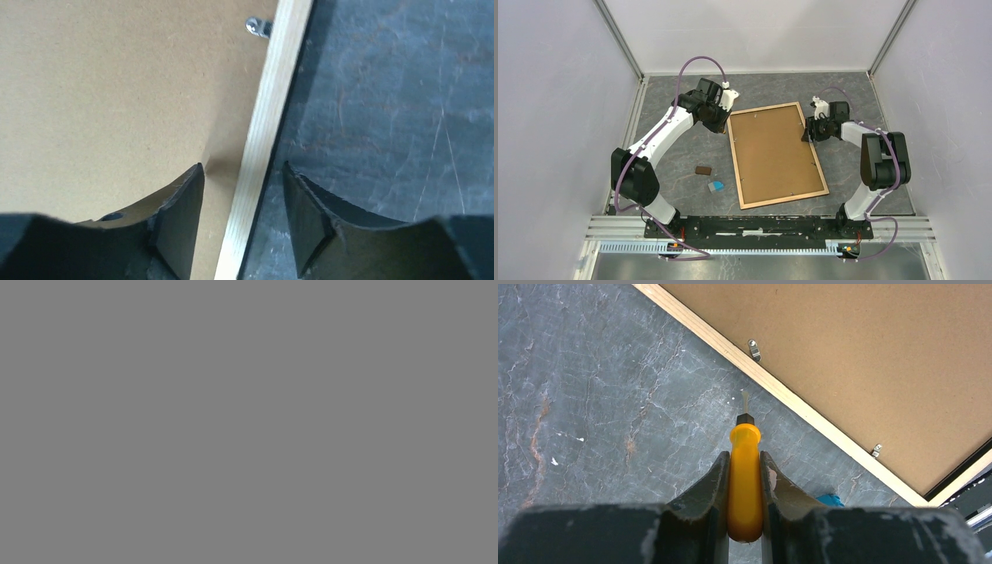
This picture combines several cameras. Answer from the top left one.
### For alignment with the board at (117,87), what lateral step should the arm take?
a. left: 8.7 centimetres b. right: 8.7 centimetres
a.

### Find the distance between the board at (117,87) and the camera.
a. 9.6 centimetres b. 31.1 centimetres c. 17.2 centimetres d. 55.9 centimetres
c.

